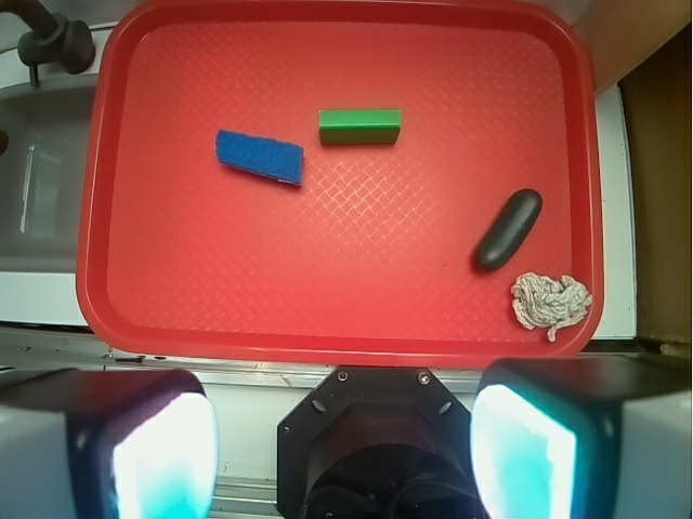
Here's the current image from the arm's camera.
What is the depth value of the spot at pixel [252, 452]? 272 millimetres.
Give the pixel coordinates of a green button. I can't tell, because I don't see any green button.
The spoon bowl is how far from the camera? This image doesn't seem to have a spoon bowl in it.
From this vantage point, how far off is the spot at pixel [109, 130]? 283 millimetres.
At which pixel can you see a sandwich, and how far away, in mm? I'd need a view that shows the sandwich, and this one doesn't.
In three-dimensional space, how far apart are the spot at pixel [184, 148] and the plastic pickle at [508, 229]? 262 millimetres.
